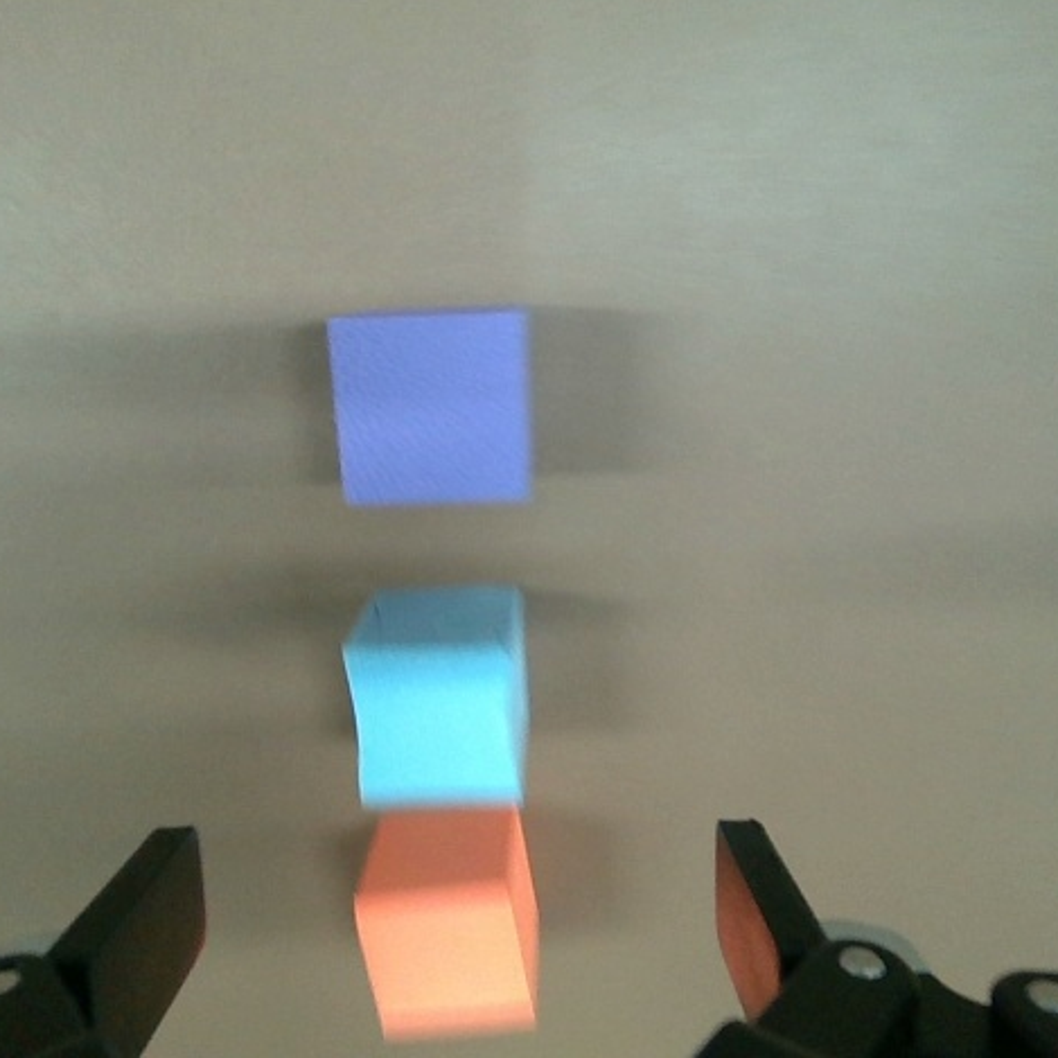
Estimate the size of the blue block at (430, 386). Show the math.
Real size ≈ 6.3 cm
Opposite edges: (428, 311), (434, 505)
Apparent size = sqrt((434 - 428)^2 + (505 - 311)^2) = 194 px
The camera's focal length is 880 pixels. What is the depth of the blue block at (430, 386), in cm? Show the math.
Depth = focal length * real size / apparent size = 880 * 6.3 / 194 = 28.6 cm
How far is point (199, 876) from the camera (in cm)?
14.9
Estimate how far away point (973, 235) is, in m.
0.310
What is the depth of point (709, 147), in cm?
30.5
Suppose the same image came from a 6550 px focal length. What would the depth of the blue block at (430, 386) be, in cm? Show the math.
Depth = focal length * real size / apparent size = 6550 * 6.3 / 194 = 212.7 cm
